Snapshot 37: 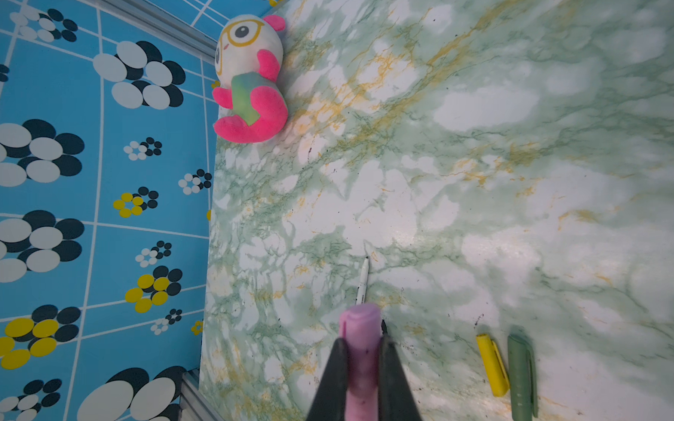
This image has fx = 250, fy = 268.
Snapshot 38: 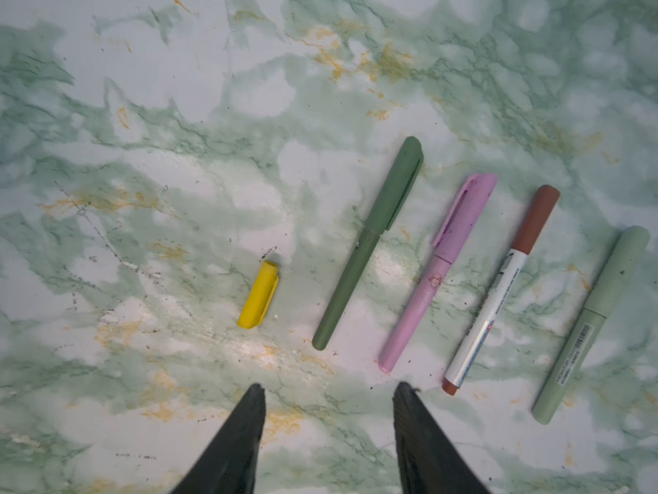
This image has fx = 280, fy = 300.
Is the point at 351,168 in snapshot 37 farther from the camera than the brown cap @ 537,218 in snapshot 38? yes
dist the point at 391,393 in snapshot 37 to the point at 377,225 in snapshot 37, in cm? 22.2
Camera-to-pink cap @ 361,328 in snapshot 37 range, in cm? 8.7
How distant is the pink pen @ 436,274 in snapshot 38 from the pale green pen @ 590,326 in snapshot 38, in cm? 11.0
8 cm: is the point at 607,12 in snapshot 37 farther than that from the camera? yes
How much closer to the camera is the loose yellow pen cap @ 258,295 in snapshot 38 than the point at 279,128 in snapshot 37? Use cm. 22.4
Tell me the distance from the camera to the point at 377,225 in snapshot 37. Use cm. 28.2
